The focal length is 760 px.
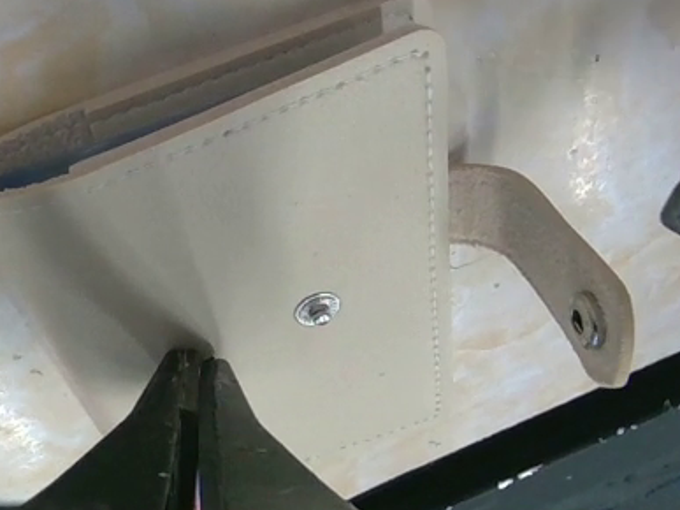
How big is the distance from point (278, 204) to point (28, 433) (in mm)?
85

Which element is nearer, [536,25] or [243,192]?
[243,192]

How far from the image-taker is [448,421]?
0.24 m

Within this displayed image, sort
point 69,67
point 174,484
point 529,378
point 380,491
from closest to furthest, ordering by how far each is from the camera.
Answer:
1. point 174,484
2. point 69,67
3. point 529,378
4. point 380,491

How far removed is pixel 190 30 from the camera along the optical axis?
11.4 cm

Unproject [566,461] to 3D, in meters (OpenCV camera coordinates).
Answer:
(0.080, 0.075, 0.292)

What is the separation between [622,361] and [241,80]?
77mm

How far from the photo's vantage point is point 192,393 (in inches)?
4.62

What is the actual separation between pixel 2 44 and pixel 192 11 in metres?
0.03

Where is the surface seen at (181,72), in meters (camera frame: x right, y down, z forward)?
(-0.025, -0.028, 0.117)

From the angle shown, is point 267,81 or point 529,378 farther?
point 529,378

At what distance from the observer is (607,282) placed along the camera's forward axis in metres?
0.14

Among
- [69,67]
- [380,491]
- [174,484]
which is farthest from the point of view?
[380,491]

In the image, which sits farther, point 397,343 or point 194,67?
point 397,343

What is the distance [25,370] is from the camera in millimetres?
147

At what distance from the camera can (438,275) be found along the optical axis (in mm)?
154

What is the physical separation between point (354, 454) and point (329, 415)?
0.197 ft

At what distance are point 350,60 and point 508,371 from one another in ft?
0.47

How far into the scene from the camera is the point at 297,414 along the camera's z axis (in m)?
0.17

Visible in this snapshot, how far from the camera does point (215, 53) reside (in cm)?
11.9

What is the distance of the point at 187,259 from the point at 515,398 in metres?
0.15

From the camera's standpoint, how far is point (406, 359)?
0.17m

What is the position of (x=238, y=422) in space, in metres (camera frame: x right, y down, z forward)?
(-0.014, 0.023, 0.103)
